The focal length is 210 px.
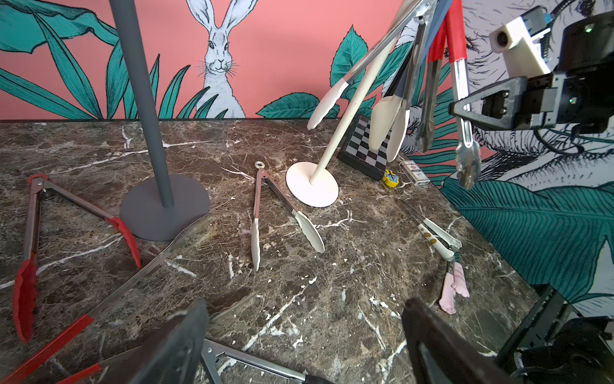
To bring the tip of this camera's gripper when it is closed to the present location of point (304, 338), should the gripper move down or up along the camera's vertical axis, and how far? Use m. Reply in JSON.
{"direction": "down", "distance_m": 0.168}

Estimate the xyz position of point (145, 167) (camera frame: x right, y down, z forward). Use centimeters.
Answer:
(-31.4, -3.6, 43.2)

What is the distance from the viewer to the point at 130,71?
0.224 meters

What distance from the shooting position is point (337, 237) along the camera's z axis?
0.466 meters

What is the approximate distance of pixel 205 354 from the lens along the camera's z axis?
0.884 feet

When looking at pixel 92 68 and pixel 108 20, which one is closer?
pixel 108 20

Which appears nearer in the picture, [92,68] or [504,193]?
[92,68]

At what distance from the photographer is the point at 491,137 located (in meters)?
0.638

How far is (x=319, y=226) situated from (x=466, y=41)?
706mm

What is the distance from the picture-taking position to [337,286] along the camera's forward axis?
397mm

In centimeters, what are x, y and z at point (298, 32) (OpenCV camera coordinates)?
(-0.8, -38.4, 57.3)

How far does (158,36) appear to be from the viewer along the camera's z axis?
44.7 centimetres

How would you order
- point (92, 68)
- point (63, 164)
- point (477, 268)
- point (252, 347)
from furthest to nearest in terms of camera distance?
point (477, 268) > point (92, 68) > point (63, 164) > point (252, 347)

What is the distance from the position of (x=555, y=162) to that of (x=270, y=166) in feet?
2.345

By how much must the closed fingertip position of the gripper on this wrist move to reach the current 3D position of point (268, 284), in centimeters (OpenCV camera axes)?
(-5.6, 10.5, 26.7)

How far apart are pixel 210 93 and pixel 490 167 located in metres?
0.838

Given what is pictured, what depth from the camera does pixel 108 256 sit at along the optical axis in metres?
0.318

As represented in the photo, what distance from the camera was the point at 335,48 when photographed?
2.153 feet

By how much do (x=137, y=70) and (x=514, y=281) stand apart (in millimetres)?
852

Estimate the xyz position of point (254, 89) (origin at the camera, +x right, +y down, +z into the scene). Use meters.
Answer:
(-0.138, -0.263, 0.627)

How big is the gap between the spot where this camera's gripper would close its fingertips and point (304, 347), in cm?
28.7

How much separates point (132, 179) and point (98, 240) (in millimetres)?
121

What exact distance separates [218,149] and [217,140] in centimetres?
3.2

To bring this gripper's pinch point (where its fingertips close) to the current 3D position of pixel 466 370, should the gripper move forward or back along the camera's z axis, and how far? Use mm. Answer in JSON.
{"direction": "back", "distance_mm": 35}

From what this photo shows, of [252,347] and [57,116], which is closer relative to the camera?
[252,347]

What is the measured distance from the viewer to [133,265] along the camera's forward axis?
1.055 feet

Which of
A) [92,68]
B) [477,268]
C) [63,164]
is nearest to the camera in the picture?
[63,164]
